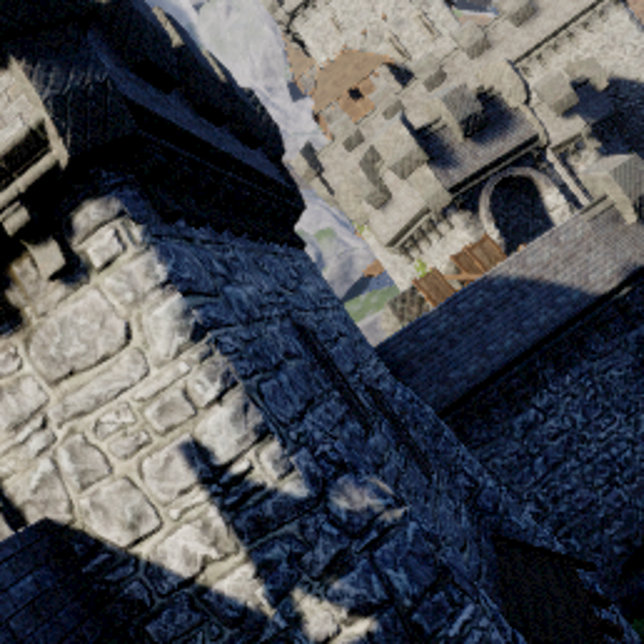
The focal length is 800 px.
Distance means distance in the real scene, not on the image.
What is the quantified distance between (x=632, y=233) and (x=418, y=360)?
873cm

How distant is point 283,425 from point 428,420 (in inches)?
338

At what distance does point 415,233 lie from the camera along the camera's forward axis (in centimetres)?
3299

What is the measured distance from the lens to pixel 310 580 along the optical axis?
8150 mm

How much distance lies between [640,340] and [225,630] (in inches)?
843

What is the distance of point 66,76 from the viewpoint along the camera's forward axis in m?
8.02

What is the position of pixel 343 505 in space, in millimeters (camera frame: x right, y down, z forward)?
(173, 1888, 8385)

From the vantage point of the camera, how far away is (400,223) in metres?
33.2

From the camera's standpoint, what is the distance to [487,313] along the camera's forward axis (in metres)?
24.9

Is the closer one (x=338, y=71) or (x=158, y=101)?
(x=158, y=101)

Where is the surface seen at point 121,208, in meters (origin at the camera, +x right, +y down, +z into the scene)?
(-2.22, -1.25, 8.47)

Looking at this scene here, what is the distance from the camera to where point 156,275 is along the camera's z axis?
8413 millimetres

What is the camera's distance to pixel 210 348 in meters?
8.37

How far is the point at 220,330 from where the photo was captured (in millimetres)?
8592

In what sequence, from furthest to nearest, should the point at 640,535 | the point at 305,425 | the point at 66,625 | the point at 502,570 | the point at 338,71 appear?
the point at 338,71 > the point at 640,535 > the point at 502,570 > the point at 305,425 > the point at 66,625

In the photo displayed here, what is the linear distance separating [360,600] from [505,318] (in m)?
17.9

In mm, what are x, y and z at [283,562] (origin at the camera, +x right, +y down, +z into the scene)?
(-439, 2460, 8239)

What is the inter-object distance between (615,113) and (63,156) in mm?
43845

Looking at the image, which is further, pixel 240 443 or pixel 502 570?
pixel 502 570

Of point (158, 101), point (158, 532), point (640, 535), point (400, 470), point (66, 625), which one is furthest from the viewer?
point (640, 535)

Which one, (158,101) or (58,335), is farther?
(158,101)

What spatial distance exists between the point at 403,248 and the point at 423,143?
219 inches

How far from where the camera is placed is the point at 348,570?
320 inches
